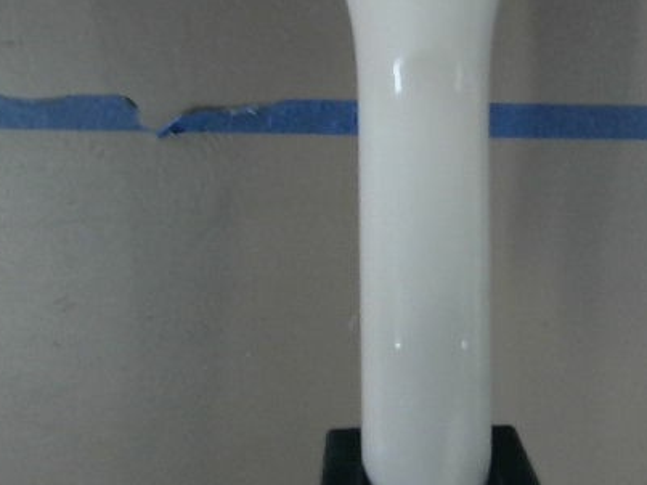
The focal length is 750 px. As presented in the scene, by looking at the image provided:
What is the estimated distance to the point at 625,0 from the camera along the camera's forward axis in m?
0.19

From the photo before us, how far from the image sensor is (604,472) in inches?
9.97

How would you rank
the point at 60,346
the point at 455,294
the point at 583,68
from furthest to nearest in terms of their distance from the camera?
the point at 60,346 → the point at 583,68 → the point at 455,294

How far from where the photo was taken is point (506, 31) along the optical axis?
19.3 centimetres

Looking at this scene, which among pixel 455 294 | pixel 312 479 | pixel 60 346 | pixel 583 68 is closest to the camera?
pixel 455 294

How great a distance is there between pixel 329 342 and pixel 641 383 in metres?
0.10

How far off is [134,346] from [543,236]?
12.9cm

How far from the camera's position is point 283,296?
22.8cm

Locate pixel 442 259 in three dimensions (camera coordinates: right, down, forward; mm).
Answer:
(21, 3, 130)

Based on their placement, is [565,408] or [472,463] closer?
[472,463]

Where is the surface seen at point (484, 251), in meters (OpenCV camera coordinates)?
(0.029, 0.002, 0.135)

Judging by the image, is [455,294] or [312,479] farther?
[312,479]

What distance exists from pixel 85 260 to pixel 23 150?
1.43 inches

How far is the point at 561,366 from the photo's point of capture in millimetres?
236

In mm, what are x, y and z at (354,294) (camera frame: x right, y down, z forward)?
(9, 16, 227)

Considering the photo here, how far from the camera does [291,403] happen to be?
0.798 ft

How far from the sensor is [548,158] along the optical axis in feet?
0.68

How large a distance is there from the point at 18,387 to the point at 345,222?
0.384 feet

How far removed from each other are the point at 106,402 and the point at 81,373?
13 mm

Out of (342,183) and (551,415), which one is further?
(551,415)

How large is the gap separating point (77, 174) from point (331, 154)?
7.1 cm

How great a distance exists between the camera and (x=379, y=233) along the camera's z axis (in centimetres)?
13.3

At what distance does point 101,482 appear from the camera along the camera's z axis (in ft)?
0.84
